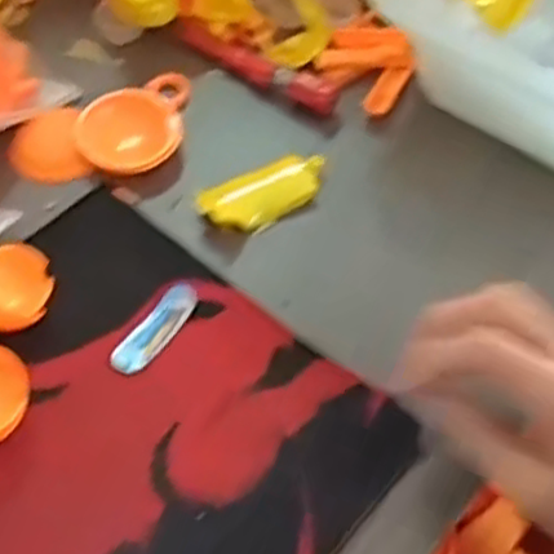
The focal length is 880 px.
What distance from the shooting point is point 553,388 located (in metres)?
0.34

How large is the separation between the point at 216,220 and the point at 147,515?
0.511ft

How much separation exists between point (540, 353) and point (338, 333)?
0.414 ft

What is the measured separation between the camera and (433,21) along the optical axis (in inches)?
17.69

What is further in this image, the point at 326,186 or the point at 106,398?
the point at 326,186

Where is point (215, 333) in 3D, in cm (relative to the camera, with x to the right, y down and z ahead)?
(-3.1, 2.8, 45.1)

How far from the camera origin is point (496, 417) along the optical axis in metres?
0.35

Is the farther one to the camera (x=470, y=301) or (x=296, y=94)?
(x=296, y=94)

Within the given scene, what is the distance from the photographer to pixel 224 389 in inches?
17.08

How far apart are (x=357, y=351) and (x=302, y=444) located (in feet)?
0.18

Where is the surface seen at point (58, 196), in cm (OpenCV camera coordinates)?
(-12.1, -4.5, 49.9)

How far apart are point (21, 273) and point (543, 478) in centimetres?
26.6

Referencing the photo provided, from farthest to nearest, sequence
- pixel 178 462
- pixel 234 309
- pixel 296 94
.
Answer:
pixel 296 94 → pixel 234 309 → pixel 178 462

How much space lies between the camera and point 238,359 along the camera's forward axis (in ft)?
1.45

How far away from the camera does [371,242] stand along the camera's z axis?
484 mm

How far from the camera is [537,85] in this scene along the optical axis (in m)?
0.43

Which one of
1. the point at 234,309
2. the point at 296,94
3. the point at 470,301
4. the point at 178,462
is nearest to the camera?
the point at 470,301

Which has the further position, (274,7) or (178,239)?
(274,7)

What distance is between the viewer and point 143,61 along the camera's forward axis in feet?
1.87

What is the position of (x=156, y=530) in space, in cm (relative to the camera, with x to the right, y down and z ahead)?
(-5.3, 11.1, 40.2)

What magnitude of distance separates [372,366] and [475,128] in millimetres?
168

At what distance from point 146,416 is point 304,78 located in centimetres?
22.2

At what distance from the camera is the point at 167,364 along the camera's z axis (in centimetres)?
44.2
